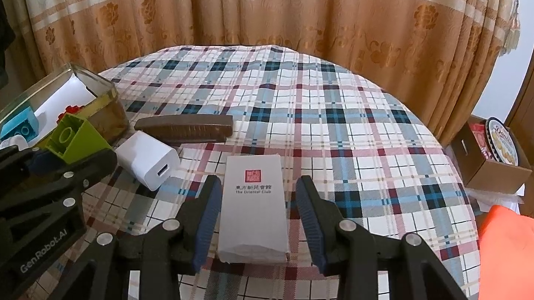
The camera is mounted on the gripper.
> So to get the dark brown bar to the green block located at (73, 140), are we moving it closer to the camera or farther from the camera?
closer
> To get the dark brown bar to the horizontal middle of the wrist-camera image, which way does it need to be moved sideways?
right
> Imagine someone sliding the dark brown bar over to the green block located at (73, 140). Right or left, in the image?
left
